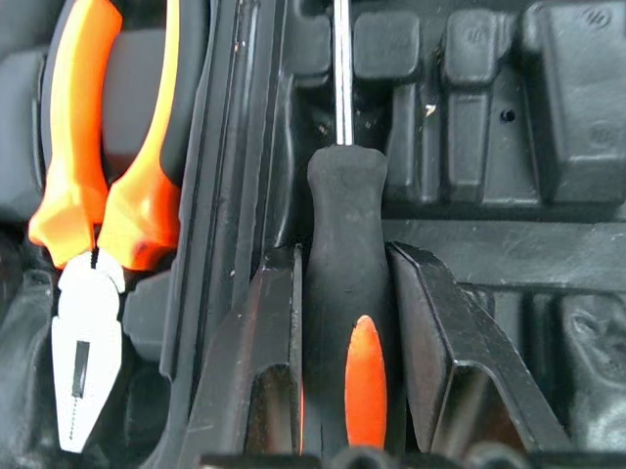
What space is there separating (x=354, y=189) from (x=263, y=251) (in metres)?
0.028

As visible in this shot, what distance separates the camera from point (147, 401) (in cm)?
9.9

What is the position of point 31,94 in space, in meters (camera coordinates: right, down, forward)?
(-0.087, -0.044, 0.117)

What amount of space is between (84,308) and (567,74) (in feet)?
0.436

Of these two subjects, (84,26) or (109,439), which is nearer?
(109,439)

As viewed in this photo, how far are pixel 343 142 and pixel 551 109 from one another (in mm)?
49

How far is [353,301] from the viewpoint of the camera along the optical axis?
77 mm

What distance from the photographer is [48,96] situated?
115 mm

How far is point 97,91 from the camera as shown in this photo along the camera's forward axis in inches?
4.64

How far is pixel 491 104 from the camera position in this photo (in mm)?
96

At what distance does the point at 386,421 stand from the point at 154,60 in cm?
11.7

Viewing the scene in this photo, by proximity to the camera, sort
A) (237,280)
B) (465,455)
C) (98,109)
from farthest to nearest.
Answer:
(98,109) > (237,280) > (465,455)

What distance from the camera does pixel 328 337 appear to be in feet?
0.246

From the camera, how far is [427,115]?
9.8 cm

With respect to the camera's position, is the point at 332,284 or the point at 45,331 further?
the point at 45,331

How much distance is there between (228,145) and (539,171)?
7.7cm

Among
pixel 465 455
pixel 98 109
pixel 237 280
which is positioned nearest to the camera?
pixel 465 455

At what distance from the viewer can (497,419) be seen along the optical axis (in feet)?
0.174

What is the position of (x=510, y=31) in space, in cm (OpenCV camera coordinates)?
(4.8, -5.0, 9.3)

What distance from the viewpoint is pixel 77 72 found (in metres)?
0.115

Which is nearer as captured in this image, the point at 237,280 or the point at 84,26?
the point at 237,280

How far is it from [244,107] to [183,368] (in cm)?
6.6

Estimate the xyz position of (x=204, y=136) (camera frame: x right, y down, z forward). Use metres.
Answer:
(-0.027, -0.026, 0.099)
